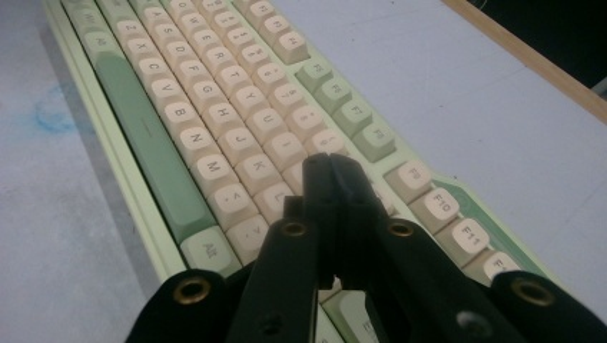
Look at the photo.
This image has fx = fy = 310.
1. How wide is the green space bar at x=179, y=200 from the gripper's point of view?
17 mm
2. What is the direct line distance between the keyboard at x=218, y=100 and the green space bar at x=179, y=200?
63 mm
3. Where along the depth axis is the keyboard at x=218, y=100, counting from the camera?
170 mm
